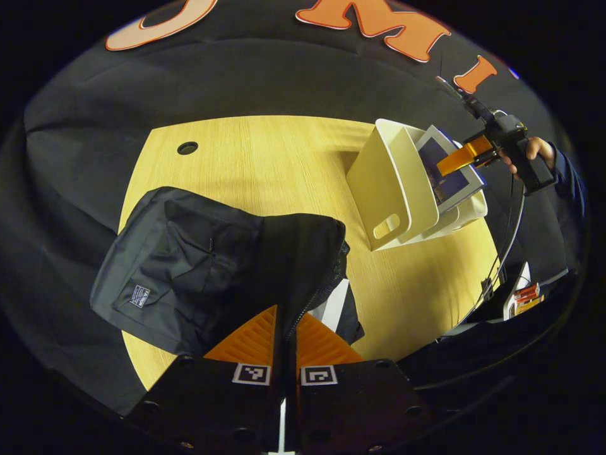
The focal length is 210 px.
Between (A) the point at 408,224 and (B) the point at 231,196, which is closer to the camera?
(A) the point at 408,224

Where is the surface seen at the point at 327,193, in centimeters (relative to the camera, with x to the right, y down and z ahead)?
(5.7, -8.9, 46.2)

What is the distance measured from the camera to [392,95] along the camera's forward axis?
504mm

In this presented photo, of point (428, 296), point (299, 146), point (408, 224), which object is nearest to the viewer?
point (408, 224)

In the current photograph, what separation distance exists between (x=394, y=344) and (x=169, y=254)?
48.1 centimetres

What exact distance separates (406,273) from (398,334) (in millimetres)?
160

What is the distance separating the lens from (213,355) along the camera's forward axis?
7.1 centimetres

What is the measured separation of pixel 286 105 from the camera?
53.4cm

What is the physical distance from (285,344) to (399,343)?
0.395 m

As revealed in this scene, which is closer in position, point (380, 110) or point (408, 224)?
point (408, 224)

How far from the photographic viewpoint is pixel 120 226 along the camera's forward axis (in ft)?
1.038

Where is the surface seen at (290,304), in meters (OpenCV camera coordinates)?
(-0.008, 0.057, 0.124)

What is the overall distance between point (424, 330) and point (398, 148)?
0.481m

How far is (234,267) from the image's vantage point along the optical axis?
0.305 m

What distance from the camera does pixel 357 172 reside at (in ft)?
1.480

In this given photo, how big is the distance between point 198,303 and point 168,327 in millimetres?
71

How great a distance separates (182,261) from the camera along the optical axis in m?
0.275

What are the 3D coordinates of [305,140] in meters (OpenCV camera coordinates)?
(0.011, -0.286, 0.538)

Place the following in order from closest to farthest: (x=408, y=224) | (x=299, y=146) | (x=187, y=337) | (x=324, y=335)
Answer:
(x=324, y=335)
(x=187, y=337)
(x=408, y=224)
(x=299, y=146)

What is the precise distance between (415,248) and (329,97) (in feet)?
1.845

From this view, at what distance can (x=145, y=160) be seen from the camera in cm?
41.3

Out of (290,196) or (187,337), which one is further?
(290,196)

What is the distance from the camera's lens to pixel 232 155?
0.465 m
